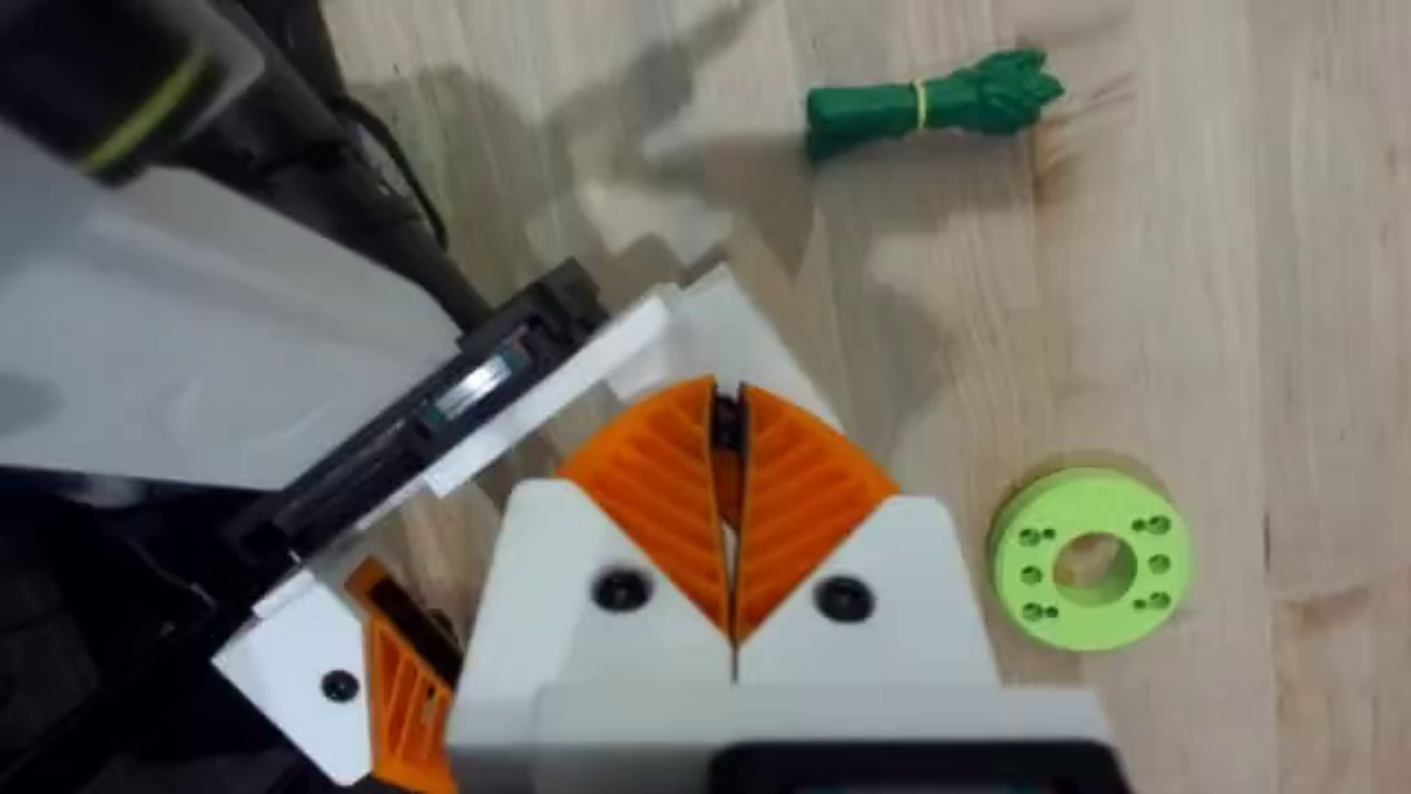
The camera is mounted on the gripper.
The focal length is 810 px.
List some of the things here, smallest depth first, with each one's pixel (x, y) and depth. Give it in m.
1. green zip tie bundle: [1004, 93], 0.325 m
2. lime green plastic disc: [1147, 578], 0.373 m

